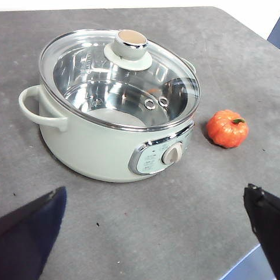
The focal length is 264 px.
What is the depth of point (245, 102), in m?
0.685
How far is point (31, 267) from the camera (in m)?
0.101
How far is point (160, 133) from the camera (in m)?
0.347
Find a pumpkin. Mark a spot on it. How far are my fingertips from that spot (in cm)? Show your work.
Where the fingertips would meet: pixel (156, 193), depth ≈ 13.3 cm
Pumpkin: pixel (227, 128), depth ≈ 52.0 cm
Forward = object depth - fingertip depth = 52.0 - 13.3 = 38.7 cm
Right of the fingertips ≈ 14.0 cm
Down from the fingertips ≈ -5.1 cm
Total distance = sqrt(forward^2 + right^2 + down^2) = sqrt(38.7^2 + 14.0^2 + (-5.1)^2) = 41.5 cm
